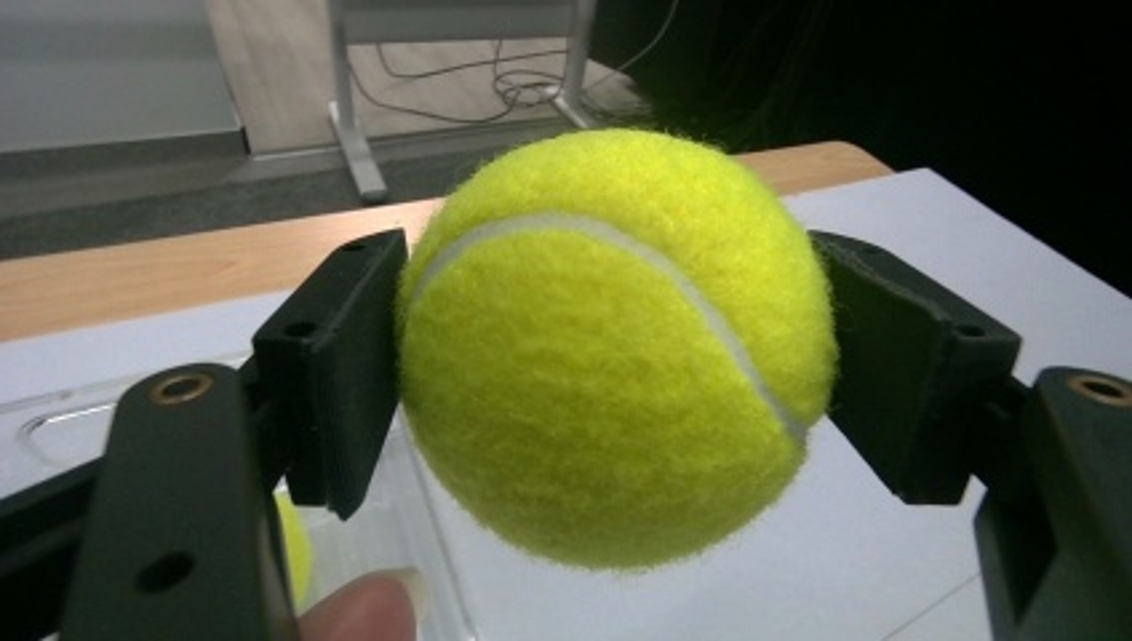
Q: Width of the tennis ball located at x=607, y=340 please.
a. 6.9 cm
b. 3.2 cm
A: a
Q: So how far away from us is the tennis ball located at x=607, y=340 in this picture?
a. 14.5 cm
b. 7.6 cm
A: b
